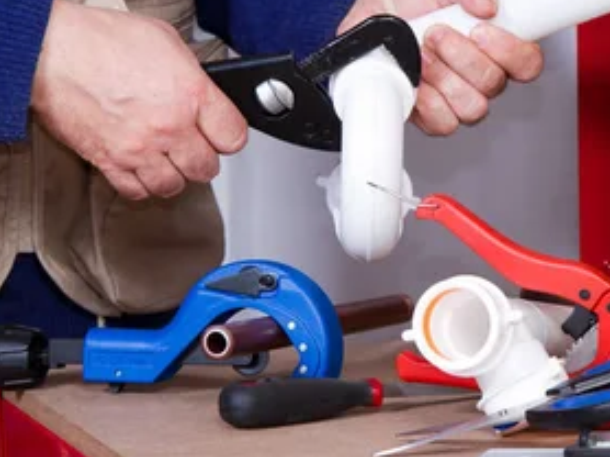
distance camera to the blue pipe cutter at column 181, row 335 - 1.51 meters
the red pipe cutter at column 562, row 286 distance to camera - 1.45 meters
